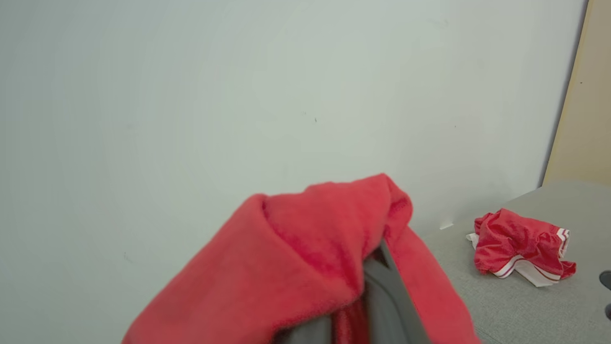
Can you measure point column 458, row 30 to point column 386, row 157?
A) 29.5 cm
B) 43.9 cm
B
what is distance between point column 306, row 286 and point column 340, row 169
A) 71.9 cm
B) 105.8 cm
A
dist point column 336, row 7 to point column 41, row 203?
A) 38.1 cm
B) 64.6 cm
B
